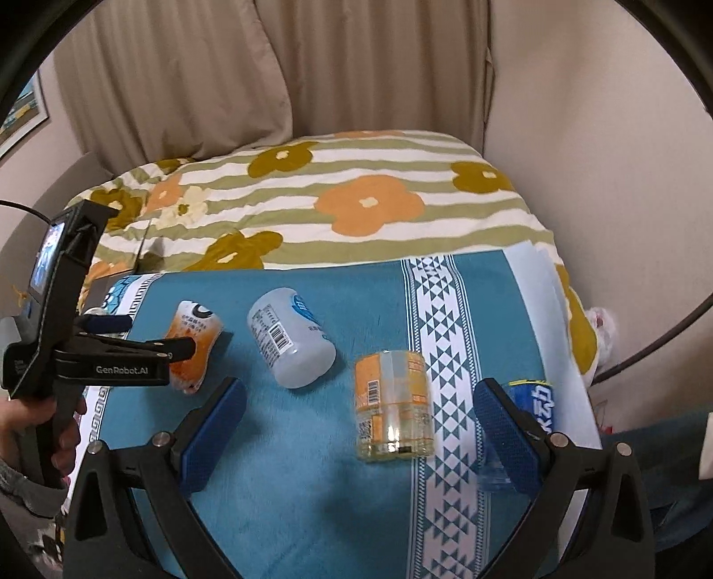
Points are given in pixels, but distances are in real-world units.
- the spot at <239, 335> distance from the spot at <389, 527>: 0.25 meters
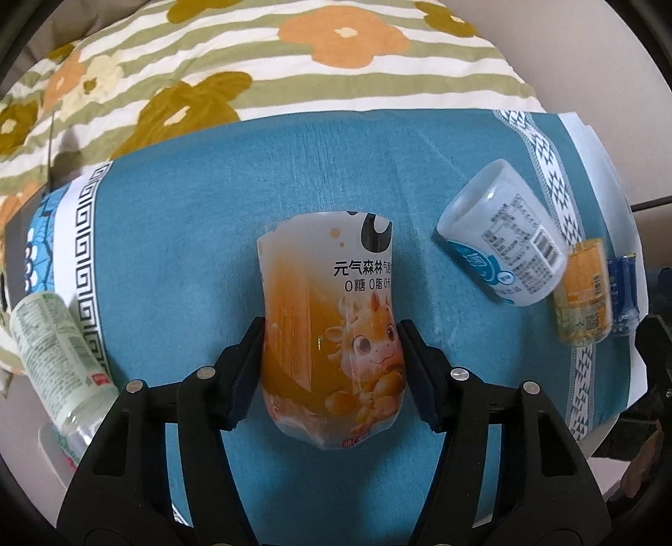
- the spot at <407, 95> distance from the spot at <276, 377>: 0.50 meters
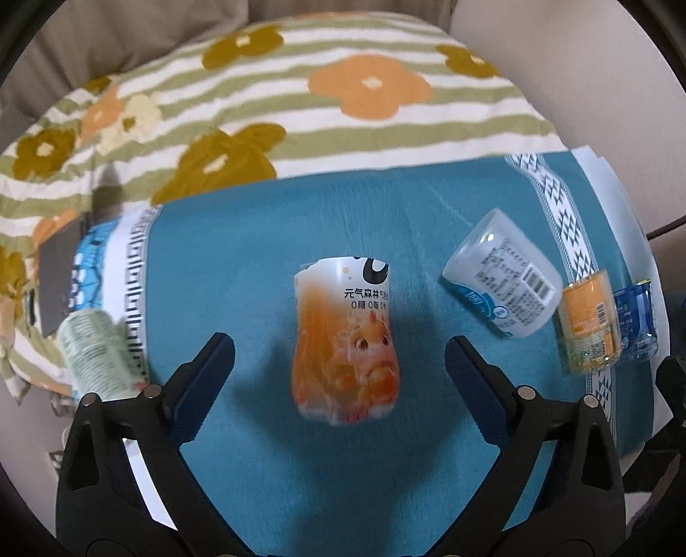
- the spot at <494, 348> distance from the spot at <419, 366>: 0.07 meters
